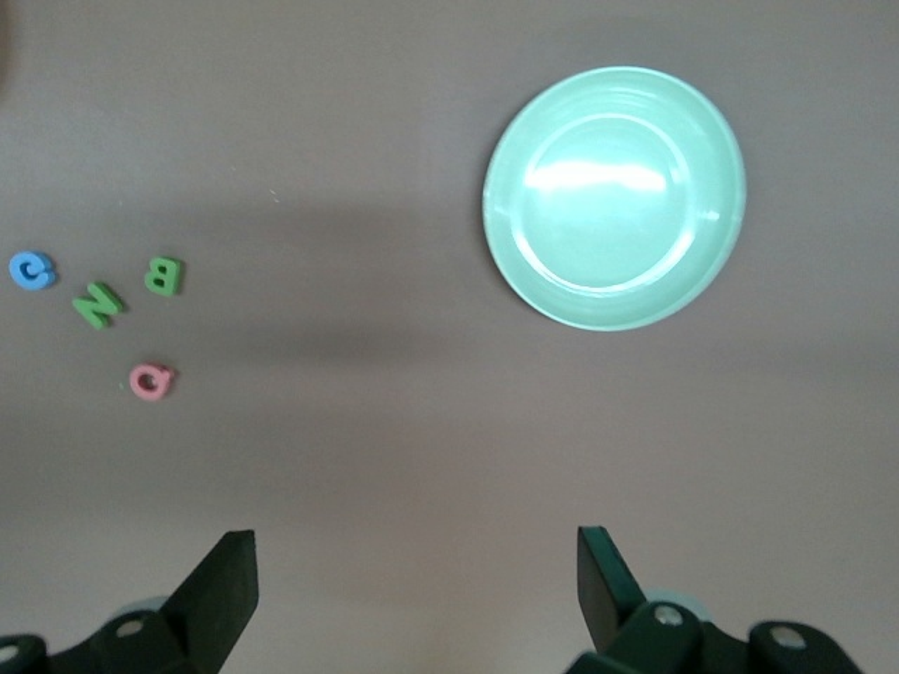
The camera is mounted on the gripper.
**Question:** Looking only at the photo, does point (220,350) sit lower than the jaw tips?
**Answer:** No.

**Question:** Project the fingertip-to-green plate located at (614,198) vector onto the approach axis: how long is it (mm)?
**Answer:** 286 mm.

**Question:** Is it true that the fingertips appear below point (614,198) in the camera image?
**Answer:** Yes.

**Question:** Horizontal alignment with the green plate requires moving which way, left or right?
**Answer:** Right.

